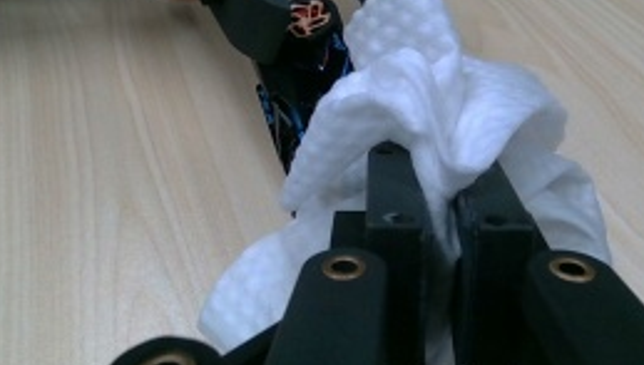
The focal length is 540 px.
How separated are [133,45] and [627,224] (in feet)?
0.782

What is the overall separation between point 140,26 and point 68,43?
0.037 metres

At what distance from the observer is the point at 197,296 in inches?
7.29

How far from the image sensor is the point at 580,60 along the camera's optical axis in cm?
23.2

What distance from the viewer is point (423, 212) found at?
7.6 centimetres

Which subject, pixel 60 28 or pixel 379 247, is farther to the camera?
pixel 60 28

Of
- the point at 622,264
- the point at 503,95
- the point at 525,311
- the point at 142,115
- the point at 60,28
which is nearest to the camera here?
the point at 525,311

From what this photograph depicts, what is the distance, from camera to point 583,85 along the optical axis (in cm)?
22.3

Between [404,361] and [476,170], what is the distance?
3.2 cm

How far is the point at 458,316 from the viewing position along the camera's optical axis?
0.080 metres

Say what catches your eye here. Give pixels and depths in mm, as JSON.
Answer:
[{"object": "crumpled white wipe", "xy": [431, 105], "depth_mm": 91}]

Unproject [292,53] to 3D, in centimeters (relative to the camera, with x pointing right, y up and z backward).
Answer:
(-0.9, 3.9, -16.3)

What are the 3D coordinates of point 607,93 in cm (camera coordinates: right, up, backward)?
(12.2, 3.8, -21.8)

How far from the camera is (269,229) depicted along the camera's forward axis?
19.8 cm

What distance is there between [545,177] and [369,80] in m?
0.041

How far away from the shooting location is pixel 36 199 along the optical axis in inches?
8.68

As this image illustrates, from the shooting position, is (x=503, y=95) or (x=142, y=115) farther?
(x=142, y=115)

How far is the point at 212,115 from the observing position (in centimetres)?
23.9
